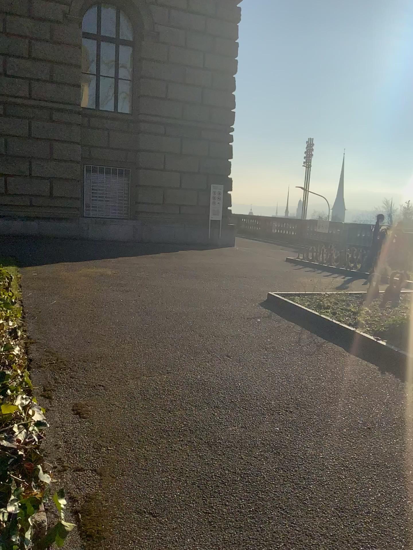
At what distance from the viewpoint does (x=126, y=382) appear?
10.9ft

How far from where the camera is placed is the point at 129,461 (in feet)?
7.84

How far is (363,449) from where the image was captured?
2.68m

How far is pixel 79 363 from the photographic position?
142 inches

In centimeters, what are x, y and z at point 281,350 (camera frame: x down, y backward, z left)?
(77, -430, -72)

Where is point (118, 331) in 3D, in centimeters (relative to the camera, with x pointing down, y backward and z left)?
(61, -450, 86)

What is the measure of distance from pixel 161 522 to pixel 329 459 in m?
1.03

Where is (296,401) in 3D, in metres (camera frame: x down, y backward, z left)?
(0.94, -3.23, -0.65)

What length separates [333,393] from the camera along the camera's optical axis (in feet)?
11.2

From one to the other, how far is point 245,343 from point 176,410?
158 centimetres

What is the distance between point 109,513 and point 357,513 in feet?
3.72

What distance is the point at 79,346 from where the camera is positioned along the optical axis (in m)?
3.99

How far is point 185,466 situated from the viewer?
2.38m

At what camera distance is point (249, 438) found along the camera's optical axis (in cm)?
270

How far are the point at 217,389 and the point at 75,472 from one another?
1.30 meters

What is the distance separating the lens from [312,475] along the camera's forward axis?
7.83 feet

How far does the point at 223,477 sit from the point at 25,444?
1634 millimetres
